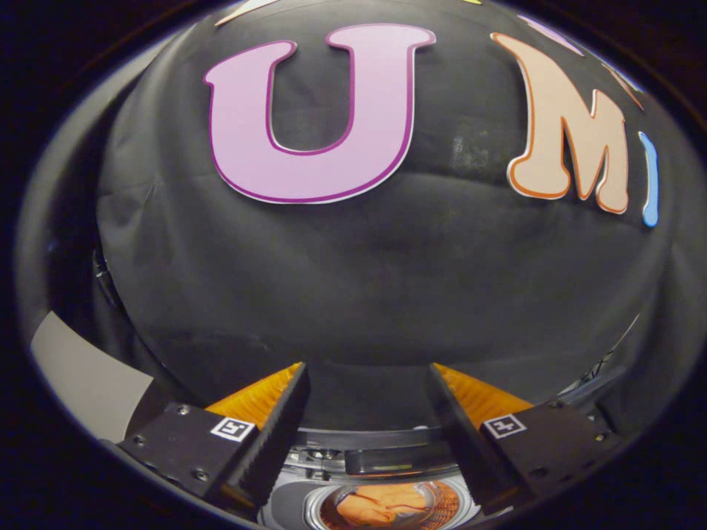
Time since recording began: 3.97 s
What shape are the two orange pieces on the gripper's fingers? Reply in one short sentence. They look roughly triangular, narrowing to a point.
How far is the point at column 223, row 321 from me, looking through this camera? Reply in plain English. Somewhere near 40.5 cm.
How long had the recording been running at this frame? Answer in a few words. 3.97 seconds
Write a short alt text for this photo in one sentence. A fisheye view past two gripper fingers toward a dark backdrop with large colorful cutout letters on it.
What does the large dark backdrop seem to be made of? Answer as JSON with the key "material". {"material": "fabric"}
